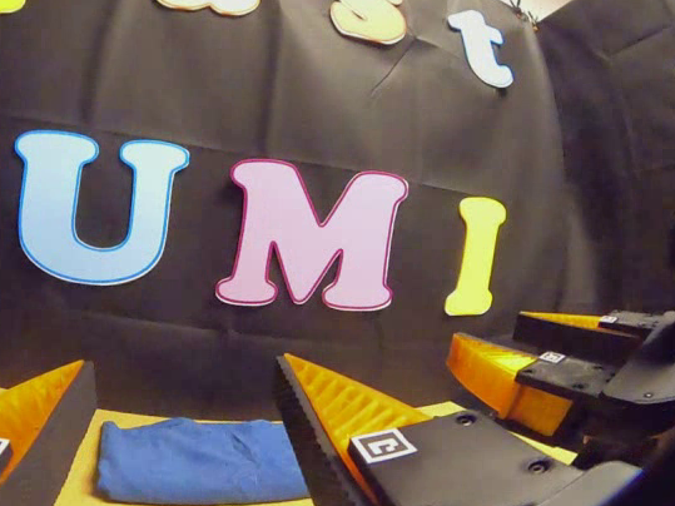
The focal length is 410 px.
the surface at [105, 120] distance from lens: 58.6 centimeters
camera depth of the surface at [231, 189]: 67.7 centimeters
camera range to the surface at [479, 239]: 84.8 centimeters
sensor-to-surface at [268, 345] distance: 73.9 centimeters
